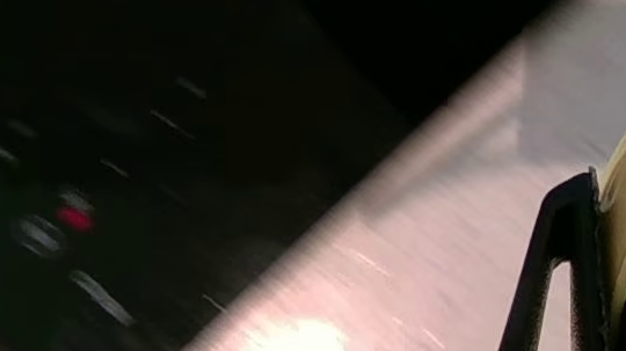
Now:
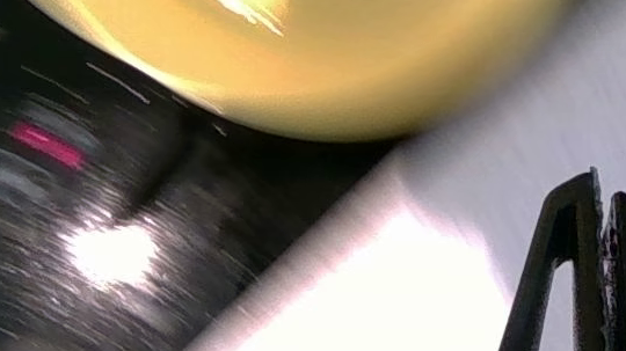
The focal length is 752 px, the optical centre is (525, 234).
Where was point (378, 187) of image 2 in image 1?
[309, 242]
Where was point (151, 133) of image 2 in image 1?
[137, 203]
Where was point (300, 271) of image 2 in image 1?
[249, 312]
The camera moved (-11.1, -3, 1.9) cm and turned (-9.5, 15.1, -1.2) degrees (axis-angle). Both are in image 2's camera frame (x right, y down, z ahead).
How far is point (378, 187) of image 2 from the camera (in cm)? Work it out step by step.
Same point in image 1: (309, 242)
Lens distortion: small
Without the rotation = (309, 242) rotated by (9.5, -15.1, 1.2) degrees = (67, 101)
Disparity in x = 67 − 378 = -311 px
Pixels from centre = 67 − 525 = -458 px
Depth = (focal length × move right − pixels from centre × move ahead) / disparity = (752 × (-11.1) − (-458) × 1.9) / (-311) = (-8347.2 − (-870.2)) / (-311) = -7477 / (-311) = 24.0 cm
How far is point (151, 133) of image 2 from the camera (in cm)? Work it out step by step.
Same point in image 1: (137, 203)
Lens distortion: small
Without the rotation = (137, 203) rotated by (9.5, -15.1, 1.2) degrees = (-174, 43)
Disparity in x = -174 − 151 = -325 px
Pixels from centre = -174 − 525 = -699 px
Depth = (focal length × move right − pixels from centre × move ahead) / disparity = (752 × (-11.1) − (-699) × 1.9) / (-325) = (-8347.2 − (-1328.1)) / (-325) = -7019.1 / (-325) = 21.6 cm
